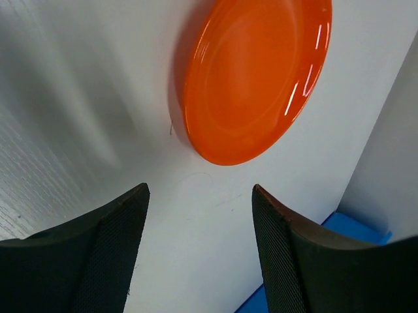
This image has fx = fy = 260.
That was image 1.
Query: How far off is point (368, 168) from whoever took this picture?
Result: The camera's distance to point (368, 168) comes out to 65.7 centimetres.
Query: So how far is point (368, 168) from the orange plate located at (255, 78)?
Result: Point (368, 168) and the orange plate located at (255, 78) are 60.3 centimetres apart.
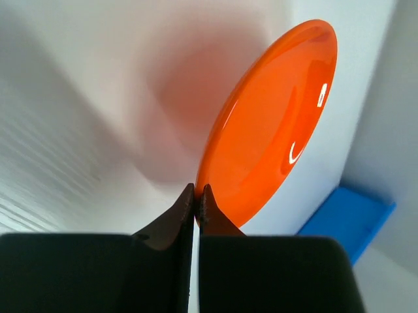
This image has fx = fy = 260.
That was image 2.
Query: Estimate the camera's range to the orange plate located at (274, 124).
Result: The orange plate located at (274, 124) has a depth from the camera of 20.4 centimetres.
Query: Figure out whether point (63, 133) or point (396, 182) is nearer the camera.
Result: Of point (396, 182) and point (63, 133), the one in front from the camera's view is point (63, 133).
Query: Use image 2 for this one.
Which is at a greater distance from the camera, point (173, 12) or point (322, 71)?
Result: Comparing point (173, 12) with point (322, 71), the object at greater depth is point (322, 71).
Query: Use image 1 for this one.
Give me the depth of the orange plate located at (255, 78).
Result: By my estimate, the orange plate located at (255, 78) is 19.4 centimetres from the camera.
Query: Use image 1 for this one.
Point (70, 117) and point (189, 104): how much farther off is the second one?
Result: The camera's distance to point (189, 104) is greater than its distance to point (70, 117) by 3.2 centimetres.
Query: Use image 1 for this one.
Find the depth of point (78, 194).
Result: The range from the camera to point (78, 194) is 15.4 centimetres.
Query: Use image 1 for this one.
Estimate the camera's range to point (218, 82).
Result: Looking through the camera, point (218, 82) is about 16.9 centimetres away.
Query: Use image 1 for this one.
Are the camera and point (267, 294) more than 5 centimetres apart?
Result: Yes.
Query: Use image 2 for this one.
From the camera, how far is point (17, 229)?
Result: Point (17, 229) has a depth from the camera of 14.9 centimetres.
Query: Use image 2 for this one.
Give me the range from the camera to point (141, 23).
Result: The camera is separated from point (141, 23) by 13.9 centimetres.
